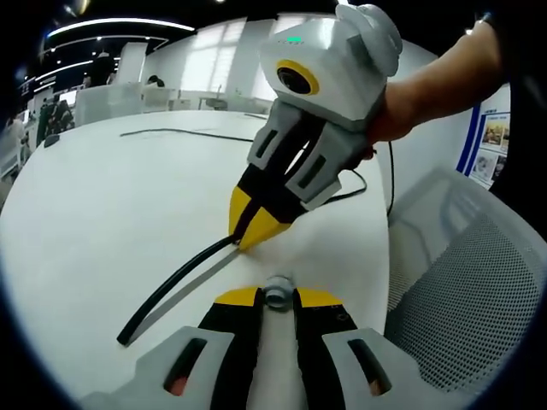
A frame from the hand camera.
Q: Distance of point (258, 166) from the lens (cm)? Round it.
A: about 15 centimeters
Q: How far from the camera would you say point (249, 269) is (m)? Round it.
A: about 0.14 meters
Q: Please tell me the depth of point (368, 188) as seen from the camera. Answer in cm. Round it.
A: about 43 centimeters
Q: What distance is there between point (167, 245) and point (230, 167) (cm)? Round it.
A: about 20 centimeters
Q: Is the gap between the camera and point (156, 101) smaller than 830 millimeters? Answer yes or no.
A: no
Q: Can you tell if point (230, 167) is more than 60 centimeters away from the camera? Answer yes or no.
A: no
